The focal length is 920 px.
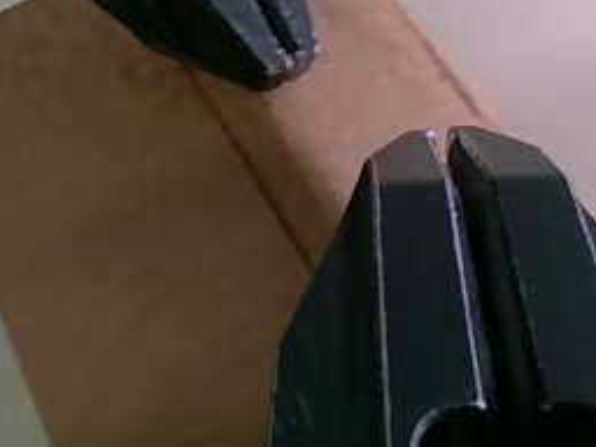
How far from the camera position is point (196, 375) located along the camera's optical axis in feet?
0.350

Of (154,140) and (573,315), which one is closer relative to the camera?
(573,315)

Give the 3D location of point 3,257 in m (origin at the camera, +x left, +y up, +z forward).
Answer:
(0.038, -0.004, 0.122)

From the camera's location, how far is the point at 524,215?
0.074 meters

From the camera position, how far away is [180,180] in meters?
0.118

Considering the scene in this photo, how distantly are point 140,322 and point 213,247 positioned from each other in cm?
1.2

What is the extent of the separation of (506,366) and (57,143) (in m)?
0.081

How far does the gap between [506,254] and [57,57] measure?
89 millimetres

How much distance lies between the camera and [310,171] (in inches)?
4.54

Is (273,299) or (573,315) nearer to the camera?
(573,315)

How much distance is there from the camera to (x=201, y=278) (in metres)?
0.111

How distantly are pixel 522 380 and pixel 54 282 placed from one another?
0.071m

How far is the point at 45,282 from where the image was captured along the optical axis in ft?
0.387

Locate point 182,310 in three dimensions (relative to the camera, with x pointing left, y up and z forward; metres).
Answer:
(0.013, -0.010, 0.110)

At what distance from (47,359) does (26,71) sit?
0.047m

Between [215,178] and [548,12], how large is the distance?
10.3 centimetres

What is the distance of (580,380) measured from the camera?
6.2 centimetres

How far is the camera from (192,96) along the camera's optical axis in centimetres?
12.9

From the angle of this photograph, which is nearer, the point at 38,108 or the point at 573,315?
the point at 573,315

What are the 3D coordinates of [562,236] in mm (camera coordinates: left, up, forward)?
(-21, -1, 72)

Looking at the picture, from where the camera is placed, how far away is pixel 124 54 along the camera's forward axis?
5.33 inches
